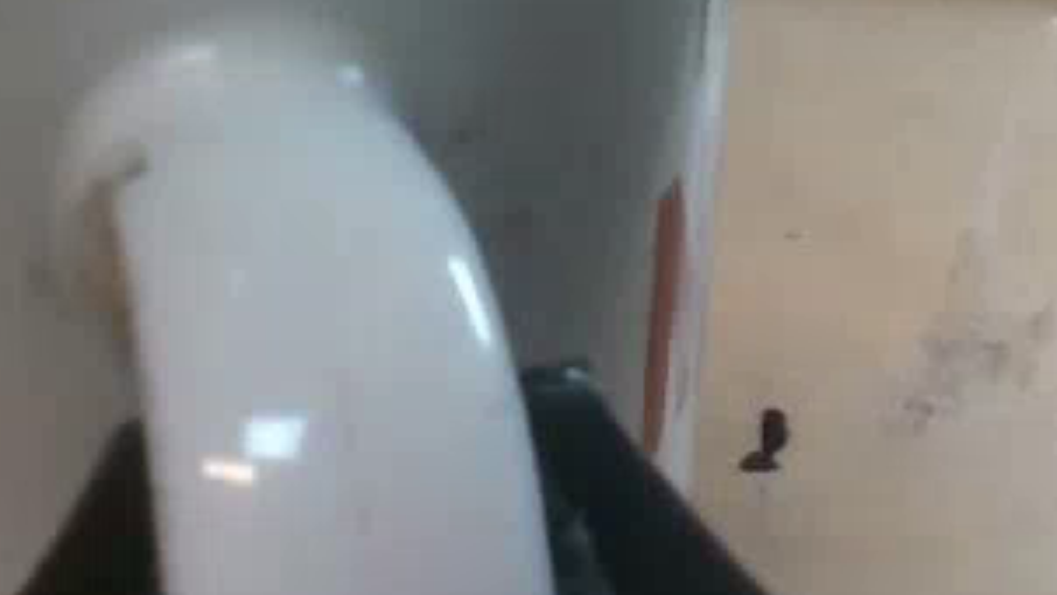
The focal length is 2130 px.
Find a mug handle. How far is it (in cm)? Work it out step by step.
Pixel: (274, 243)
Endpoints: (154, 511), (523, 416)
Size in pixels = √((523 - 154)² + (511 - 416)²) = 381 px
Physical size ≈ 1.6 cm
Depth = focal length × physical size / size in pixels = 2130 × 1.6 / 381 = 8.9 cm
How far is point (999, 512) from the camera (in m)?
0.31
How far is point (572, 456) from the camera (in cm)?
9.5
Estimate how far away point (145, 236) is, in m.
0.10
